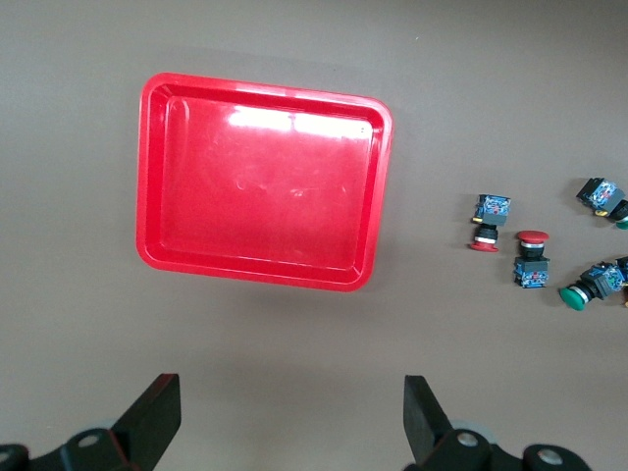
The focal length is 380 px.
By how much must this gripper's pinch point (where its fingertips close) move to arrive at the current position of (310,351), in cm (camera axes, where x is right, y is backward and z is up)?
(0.0, -43.6, -11.5)

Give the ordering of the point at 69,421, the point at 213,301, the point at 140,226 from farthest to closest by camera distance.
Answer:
the point at 69,421 → the point at 213,301 → the point at 140,226

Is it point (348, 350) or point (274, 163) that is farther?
point (348, 350)

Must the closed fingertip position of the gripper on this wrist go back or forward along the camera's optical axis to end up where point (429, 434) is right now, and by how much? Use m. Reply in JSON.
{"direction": "back", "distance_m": 0.049}

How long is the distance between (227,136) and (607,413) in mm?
744

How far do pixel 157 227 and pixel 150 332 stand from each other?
6.87 inches

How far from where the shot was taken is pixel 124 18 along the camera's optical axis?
0.492m

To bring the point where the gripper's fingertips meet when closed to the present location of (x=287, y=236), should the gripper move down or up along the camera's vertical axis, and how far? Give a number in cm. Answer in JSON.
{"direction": "up", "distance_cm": 6.6}

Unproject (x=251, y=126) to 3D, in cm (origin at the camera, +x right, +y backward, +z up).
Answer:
(-8.9, -52.0, 15.6)

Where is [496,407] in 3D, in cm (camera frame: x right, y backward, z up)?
(29.4, -61.9, -27.6)

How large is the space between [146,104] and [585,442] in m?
0.853

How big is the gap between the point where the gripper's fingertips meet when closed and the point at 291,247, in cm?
39.8

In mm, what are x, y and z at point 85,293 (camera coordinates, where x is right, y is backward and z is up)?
(-356, -581, -83)

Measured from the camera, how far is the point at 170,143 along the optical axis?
0.525m

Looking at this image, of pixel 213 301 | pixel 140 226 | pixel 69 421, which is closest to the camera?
pixel 140 226

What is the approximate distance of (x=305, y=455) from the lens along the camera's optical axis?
2.119 feet

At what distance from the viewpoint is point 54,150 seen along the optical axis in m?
0.532

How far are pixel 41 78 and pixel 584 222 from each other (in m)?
0.787

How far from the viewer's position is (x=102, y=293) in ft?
1.905

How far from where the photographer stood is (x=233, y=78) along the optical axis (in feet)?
1.664

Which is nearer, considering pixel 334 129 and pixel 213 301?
pixel 334 129

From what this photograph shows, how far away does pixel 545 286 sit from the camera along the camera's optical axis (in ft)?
1.871

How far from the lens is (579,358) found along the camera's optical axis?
59.9cm

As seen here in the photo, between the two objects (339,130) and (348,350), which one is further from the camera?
(348,350)

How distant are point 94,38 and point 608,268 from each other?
78.0 centimetres

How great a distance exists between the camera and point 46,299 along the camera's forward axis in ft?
1.916

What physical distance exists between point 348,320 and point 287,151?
26.9cm
